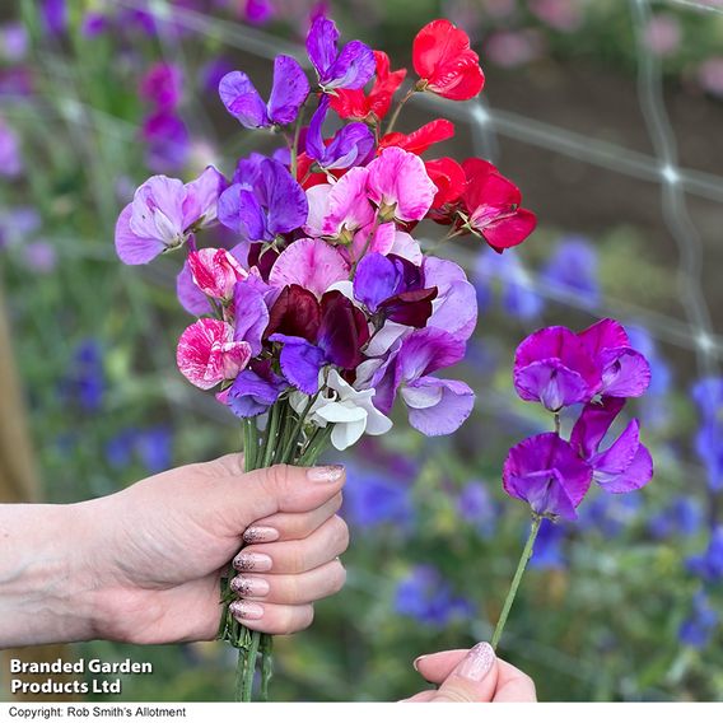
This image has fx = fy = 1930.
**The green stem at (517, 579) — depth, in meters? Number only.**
0.925

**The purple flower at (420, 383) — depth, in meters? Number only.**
0.950

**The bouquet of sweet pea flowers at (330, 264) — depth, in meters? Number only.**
0.938

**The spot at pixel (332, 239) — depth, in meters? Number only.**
0.947

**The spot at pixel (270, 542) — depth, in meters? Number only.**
1.052

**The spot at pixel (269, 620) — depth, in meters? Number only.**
1.021

